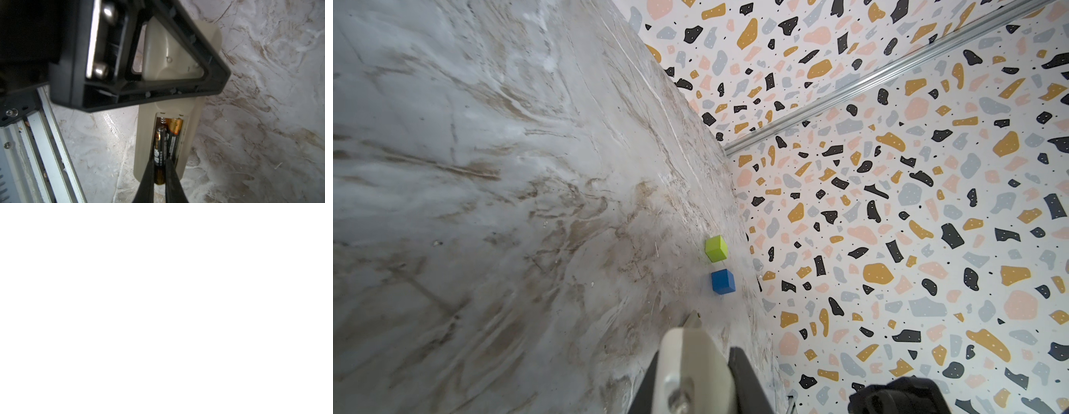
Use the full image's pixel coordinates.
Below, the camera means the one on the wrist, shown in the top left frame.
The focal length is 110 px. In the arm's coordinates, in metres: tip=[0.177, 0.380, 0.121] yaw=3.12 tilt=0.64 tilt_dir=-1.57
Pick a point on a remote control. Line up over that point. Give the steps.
Remote control: pixel (146, 140)
Spot straight below the gripper: (158, 165)
Error right in the image ≈ -0.009 m
Error up in the image ≈ 0.020 m
Image right, in the arm's axes = (cos(yaw), sin(yaw)) = (cos(3.12), sin(3.12)) = (-1.000, 0.022)
Image up, in the arm's axes = (-sin(yaw), cos(yaw)) = (-0.022, -1.000)
Move = error right × image right + error up × image up = -0.009 × (-1.000, 0.022) + 0.020 × (-0.022, -1.000) = (0.009, -0.020) m
New position = tip + move = (0.177, 0.380) + (0.009, -0.020) = (0.186, 0.360) m
Length of the move = √(0.009² + (-0.020)²) = 0.022 m
Already lined up (within 0.02 m)? 0.022 ≥ 0.02, so no
